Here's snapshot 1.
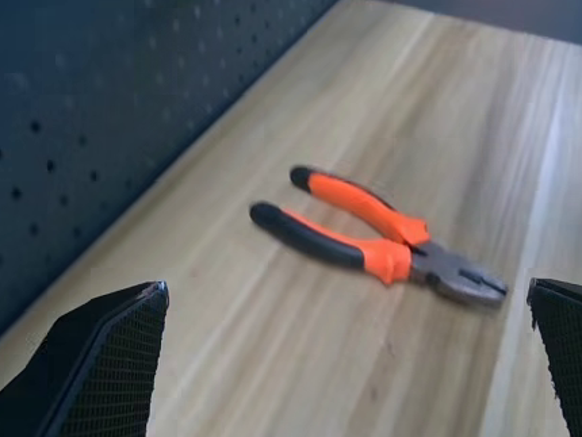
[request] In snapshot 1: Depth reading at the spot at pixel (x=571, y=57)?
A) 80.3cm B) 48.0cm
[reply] B
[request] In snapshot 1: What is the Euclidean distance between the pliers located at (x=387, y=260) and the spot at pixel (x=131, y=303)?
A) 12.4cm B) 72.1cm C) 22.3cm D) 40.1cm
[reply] C
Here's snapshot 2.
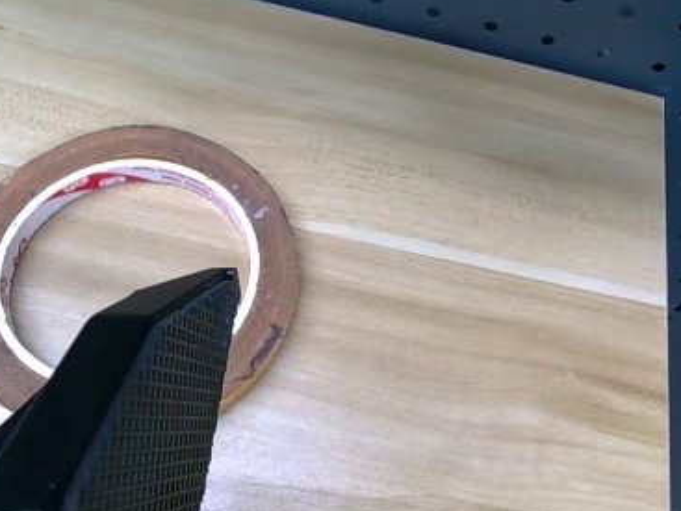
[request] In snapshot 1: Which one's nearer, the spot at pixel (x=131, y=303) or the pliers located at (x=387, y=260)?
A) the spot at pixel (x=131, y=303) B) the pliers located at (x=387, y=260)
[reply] A
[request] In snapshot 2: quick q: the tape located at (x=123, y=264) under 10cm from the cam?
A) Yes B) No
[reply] B
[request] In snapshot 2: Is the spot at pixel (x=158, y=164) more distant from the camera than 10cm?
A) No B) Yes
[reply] B
